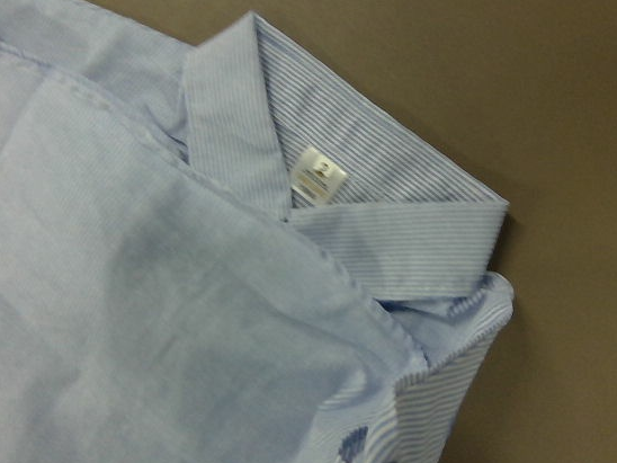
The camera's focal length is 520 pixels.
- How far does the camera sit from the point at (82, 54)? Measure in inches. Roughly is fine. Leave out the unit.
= 12
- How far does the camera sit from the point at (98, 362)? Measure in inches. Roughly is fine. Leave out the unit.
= 11
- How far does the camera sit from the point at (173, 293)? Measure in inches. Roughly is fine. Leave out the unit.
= 11
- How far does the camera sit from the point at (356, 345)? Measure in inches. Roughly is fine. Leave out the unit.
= 10
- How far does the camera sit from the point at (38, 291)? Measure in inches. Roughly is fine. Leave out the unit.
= 12
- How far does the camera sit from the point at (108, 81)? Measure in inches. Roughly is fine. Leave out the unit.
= 12
